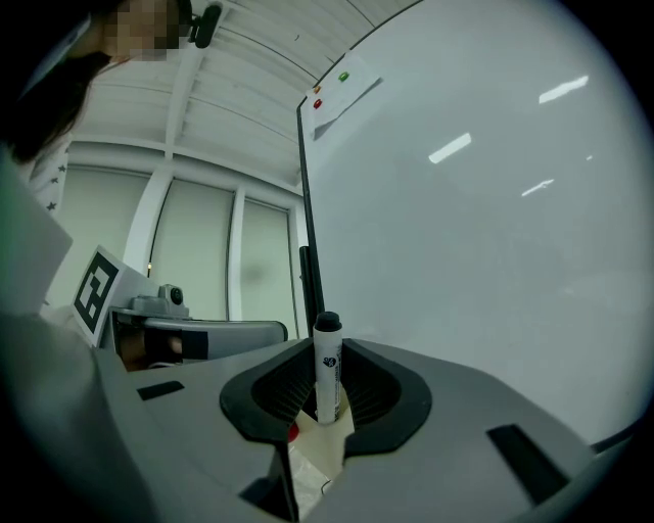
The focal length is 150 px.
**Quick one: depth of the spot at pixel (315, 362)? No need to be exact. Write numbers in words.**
nine centimetres

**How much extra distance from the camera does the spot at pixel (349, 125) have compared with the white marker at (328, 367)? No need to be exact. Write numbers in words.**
thirteen centimetres

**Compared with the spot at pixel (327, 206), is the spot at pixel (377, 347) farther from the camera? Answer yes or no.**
no

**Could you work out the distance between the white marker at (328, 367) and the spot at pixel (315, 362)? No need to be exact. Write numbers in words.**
one centimetre

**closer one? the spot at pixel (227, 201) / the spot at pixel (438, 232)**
the spot at pixel (438, 232)

